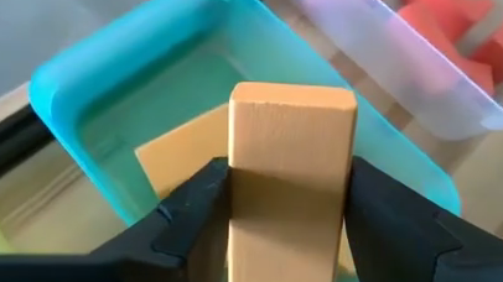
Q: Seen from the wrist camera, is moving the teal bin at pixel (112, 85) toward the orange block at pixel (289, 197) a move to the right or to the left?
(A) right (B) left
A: (A) right
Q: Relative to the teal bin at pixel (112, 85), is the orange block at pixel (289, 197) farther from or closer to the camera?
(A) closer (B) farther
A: (A) closer
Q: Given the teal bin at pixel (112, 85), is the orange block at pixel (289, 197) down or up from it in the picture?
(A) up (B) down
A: (B) down
